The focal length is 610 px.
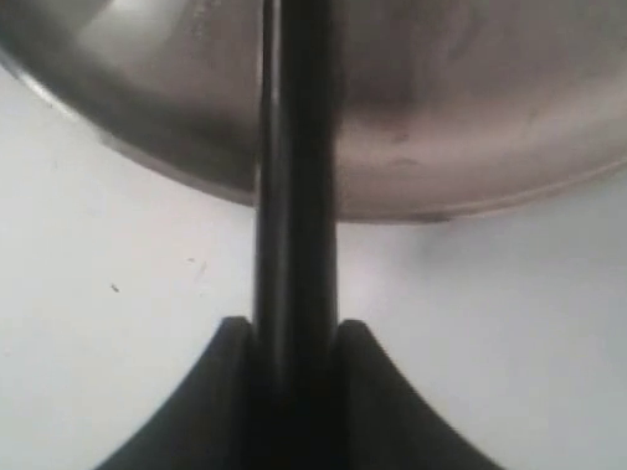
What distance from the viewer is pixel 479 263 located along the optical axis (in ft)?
0.56

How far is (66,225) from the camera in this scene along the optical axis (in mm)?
179

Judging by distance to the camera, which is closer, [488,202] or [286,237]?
[286,237]

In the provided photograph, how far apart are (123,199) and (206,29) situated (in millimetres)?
54

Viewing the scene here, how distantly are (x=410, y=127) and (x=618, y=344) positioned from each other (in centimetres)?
8.2

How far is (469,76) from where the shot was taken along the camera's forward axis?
0.512 ft

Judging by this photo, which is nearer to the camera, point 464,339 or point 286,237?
point 286,237

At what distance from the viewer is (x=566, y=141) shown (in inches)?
6.17

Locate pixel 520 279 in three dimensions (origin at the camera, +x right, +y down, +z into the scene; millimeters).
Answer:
(56, 12, 170)

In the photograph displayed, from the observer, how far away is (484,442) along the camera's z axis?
180 mm

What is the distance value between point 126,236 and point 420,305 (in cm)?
8.8

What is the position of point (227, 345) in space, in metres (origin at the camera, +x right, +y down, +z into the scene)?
(-0.015, 0.019, 0.105)

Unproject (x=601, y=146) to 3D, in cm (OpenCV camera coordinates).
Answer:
(7.1, -2.2, 15.6)

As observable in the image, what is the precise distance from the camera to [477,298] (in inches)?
6.78

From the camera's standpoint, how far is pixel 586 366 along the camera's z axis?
173 mm

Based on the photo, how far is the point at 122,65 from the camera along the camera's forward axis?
0.16 m

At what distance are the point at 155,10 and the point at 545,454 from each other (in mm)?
162

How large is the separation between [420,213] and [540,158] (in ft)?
0.11

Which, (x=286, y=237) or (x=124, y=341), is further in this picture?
(x=124, y=341)

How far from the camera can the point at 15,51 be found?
0.521ft

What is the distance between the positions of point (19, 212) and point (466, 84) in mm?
132
